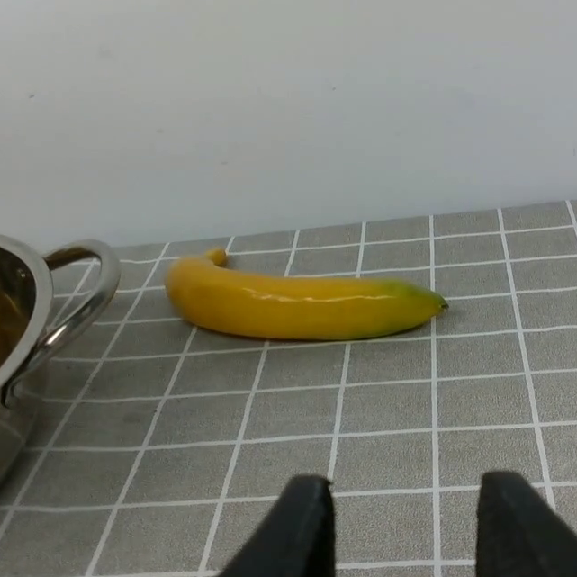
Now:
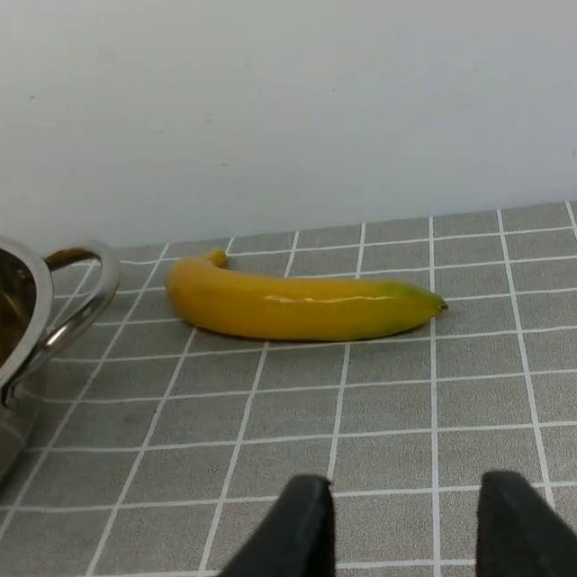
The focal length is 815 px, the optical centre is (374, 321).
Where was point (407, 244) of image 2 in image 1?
[407, 243]
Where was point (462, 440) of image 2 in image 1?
[462, 440]
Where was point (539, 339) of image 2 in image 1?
[540, 339]
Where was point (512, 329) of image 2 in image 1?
[513, 328]
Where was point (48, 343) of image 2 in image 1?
[47, 342]
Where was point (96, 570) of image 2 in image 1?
[96, 570]
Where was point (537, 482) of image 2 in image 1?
[538, 482]
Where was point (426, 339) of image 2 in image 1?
[426, 339]
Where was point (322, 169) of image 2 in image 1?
[322, 168]
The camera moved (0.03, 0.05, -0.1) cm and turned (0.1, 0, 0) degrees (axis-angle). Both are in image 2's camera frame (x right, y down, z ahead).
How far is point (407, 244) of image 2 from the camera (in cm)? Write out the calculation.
Same point in image 1: (407, 243)
Lens distortion: small
Without the rotation = (407, 243) rotated by (-0.1, 0, 0) degrees = (407, 244)
Disparity in x = 407 - 407 = 0 px, too small to triangulate
Depth by eye ≈ 53.8 cm
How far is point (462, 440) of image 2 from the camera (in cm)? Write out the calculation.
Same point in image 1: (462, 440)
Lens distortion: small
Without the rotation = (462, 440) rotated by (-0.1, 0, 0) degrees = (462, 441)
Disparity in y = 441 - 440 = 1 px, too small to triangulate
Depth by eye ≈ 38.0 cm
